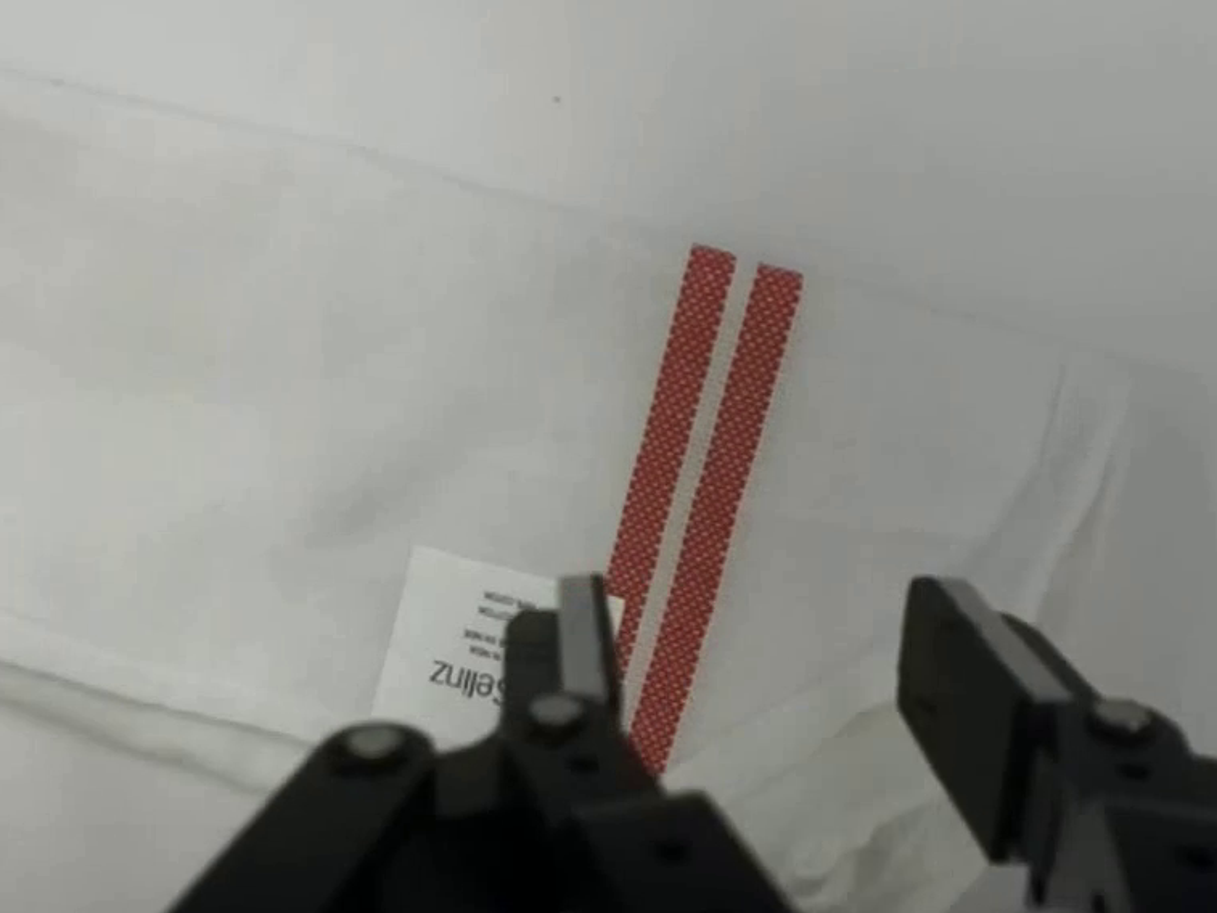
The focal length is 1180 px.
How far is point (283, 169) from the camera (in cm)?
27.9
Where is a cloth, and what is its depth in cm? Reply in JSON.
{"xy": [127, 360], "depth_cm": 29.2}
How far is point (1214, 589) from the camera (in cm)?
25.2
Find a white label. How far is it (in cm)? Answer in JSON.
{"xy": [463, 593], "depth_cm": 28.0}
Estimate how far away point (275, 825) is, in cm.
10.6
